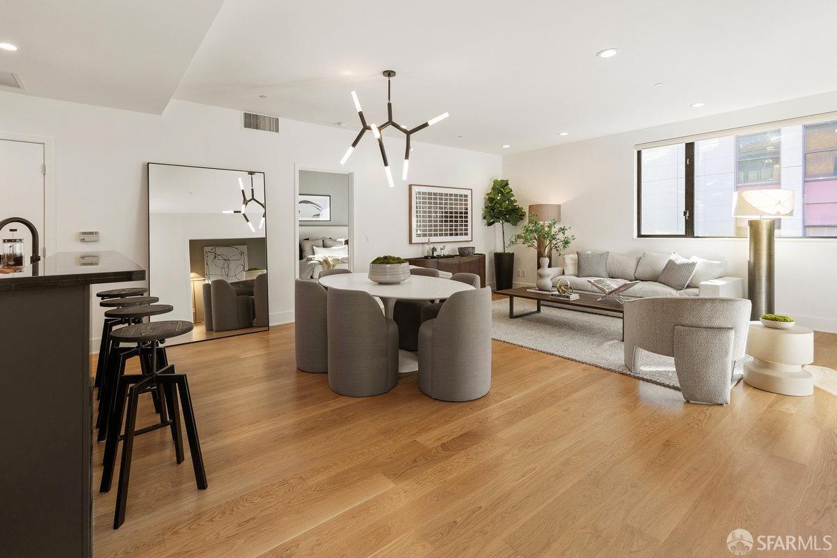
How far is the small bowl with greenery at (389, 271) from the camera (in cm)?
345.3
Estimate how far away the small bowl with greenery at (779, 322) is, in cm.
295.7
